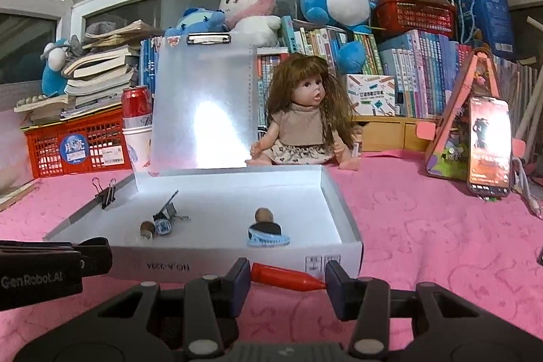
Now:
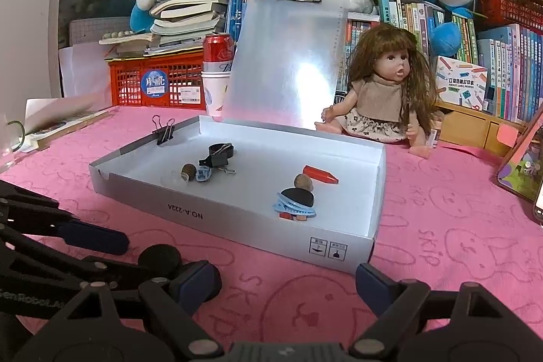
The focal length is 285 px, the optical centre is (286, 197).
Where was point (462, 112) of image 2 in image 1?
[377, 121]
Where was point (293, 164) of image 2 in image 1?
[241, 201]
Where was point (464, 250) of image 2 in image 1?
[426, 234]
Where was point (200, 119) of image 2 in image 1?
[136, 177]
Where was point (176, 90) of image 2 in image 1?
[97, 152]
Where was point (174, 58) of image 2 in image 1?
[92, 118]
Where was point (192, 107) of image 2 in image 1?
[117, 168]
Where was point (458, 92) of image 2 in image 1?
[371, 104]
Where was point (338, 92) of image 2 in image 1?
[259, 128]
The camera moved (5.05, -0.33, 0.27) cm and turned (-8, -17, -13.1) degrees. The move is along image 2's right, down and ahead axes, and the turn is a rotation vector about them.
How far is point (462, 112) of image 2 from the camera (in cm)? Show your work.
In image 1: (377, 121)
Lens distortion: too large to triangulate
Depth by eye ≈ 49.9 cm
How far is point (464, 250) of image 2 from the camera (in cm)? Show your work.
In image 1: (426, 234)
Lens distortion: too large to triangulate
Depth by eye ≈ 23.4 cm
